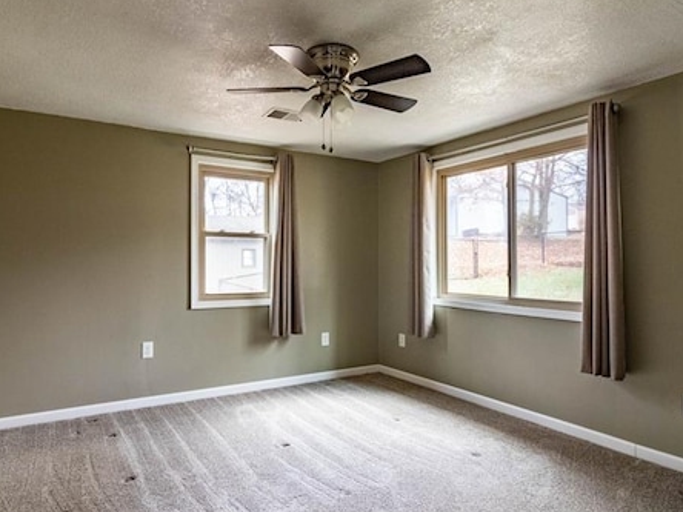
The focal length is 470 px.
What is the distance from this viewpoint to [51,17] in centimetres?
214

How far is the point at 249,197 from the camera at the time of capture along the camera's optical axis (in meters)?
4.42

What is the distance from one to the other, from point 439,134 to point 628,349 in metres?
2.19

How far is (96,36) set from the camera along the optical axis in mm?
2301

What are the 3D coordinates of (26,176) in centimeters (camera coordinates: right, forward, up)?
(-228, 338, 58)

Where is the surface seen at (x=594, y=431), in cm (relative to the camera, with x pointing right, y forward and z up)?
(166, 312, -116)

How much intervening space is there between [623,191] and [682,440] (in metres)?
1.49

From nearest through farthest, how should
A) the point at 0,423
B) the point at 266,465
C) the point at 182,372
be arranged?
1. the point at 266,465
2. the point at 0,423
3. the point at 182,372

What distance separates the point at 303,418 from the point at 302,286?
1.38 meters

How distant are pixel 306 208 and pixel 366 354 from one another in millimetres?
1688

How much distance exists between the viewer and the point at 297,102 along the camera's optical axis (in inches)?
127

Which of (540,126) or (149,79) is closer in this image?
(149,79)

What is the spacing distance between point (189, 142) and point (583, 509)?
375 centimetres

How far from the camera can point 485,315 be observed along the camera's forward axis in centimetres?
391

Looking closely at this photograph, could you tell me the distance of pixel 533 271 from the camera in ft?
11.8

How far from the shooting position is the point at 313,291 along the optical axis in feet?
15.5

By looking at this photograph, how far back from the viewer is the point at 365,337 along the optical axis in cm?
505

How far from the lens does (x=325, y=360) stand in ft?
15.6

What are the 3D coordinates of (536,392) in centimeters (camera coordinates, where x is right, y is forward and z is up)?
(143, 349, -101)

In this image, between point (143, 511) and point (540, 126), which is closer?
point (143, 511)

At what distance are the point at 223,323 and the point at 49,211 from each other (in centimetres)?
162

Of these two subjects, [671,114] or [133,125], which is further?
[133,125]

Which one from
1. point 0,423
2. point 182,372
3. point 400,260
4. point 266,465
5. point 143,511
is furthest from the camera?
point 400,260
